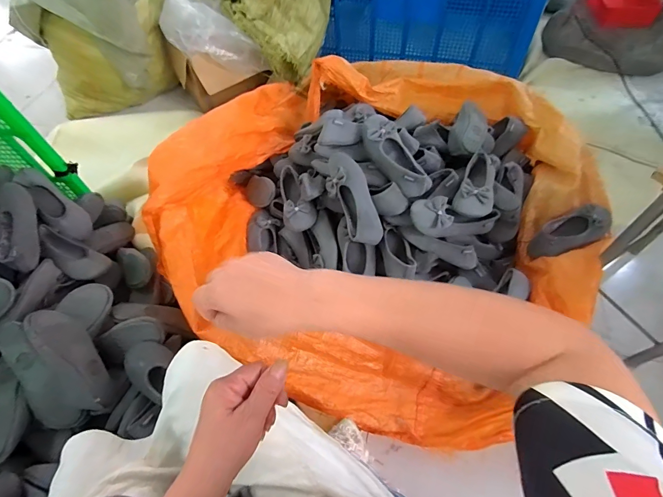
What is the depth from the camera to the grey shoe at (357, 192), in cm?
92.6
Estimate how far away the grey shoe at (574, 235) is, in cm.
97.7
